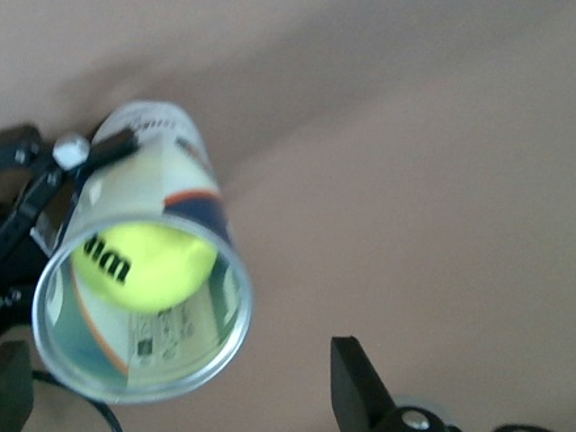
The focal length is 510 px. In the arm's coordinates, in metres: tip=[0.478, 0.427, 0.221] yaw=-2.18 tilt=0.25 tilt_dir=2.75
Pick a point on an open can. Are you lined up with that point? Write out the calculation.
Open can: at (141, 273)
Spot straight below the gripper: (180, 248)
Offset right in the picture ≈ -0.018 m
Offset up in the picture ≈ -0.011 m
Picture right, in the arm's axes = (cos(yaw), sin(yaw)) = (cos(-2.18), sin(-2.18)) = (-0.572, -0.820)
Picture up, in the arm's axes = (-sin(yaw), cos(yaw)) = (0.820, -0.572)
Move = offset right × picture right + offset up × picture up = -0.018 × (-0.572, -0.820) + (-0.011) × (0.820, -0.572) = (0.001, 0.021) m
Target = tip + move = (0.478, 0.427) + (0.001, 0.021) = (0.479, 0.448) m
Length of the move = √(0.001² + 0.021²) = 0.021 m
Lined up (within 0.02 m)? 0.021 ≥ 0.02, so no
